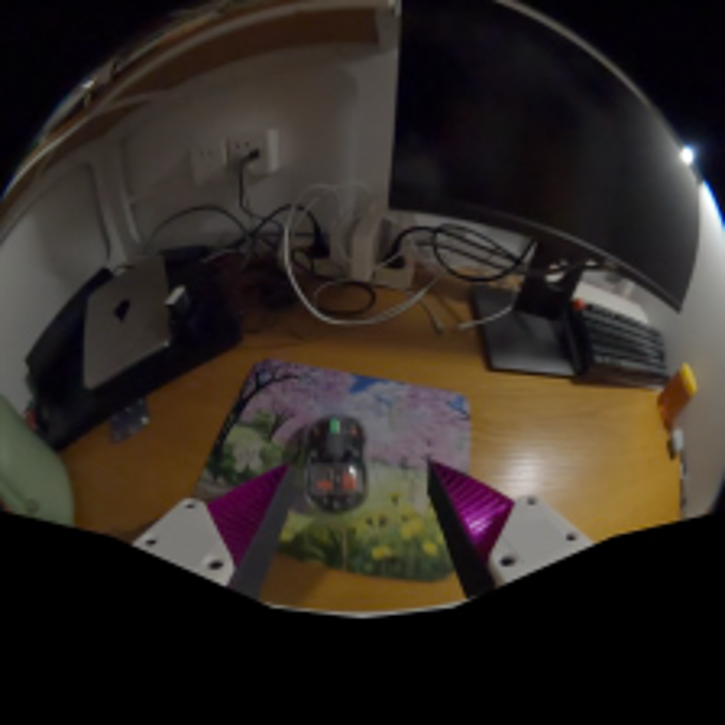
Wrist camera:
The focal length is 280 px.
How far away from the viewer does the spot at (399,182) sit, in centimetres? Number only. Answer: 21.5
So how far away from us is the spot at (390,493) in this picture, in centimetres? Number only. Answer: 24.8
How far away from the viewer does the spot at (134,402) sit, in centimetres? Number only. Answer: 27.9
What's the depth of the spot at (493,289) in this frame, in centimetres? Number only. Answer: 45.5
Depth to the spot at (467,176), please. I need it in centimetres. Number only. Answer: 20.1
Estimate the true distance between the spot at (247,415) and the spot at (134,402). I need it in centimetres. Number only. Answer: 17.6
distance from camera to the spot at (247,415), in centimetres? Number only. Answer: 29.3
